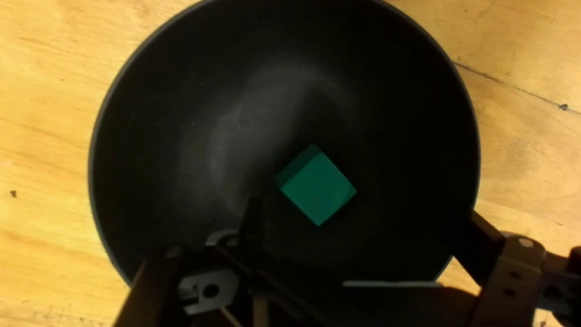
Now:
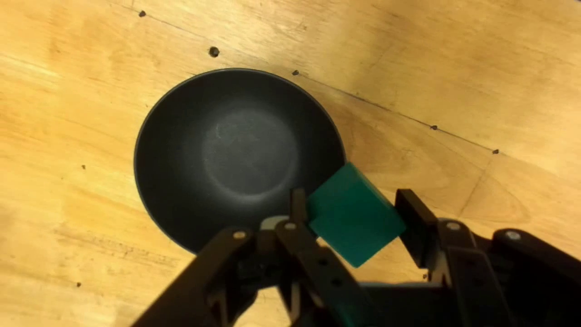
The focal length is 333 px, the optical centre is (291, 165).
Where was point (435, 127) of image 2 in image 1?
[565, 106]
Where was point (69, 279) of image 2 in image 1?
out of view
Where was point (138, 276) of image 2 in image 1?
out of view
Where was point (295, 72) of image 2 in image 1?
hidden
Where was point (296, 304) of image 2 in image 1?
on the gripper
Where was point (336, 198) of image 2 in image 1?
moved
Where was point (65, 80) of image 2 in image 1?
out of view
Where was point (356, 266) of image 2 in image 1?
moved
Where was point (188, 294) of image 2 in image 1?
on the gripper
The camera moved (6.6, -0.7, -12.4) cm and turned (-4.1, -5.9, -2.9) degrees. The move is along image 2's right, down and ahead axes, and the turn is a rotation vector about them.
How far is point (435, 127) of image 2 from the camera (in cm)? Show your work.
Match in image 1: (565, 106)
Lens distortion: small
With the camera's turn undone = (565, 106) rotated by (4.1, 5.9, 2.9) degrees = (637, 90)
Disparity in x = 637 − 435 = 202 px
Pixels from centre = 637 − 291 = 346 px
Depth = (focal length × move right − pixels from centre × move ahead) / disparity = (333 × 6.6 − 346 × (-12.4)) / 202 = (2197.8 − (-4290.4)) / 202 = 6488.2 / 202 = 32.1 cm
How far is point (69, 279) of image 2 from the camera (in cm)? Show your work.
Match in image 1: out of view, so can't triangulate
Depth ≈ 38.2 cm
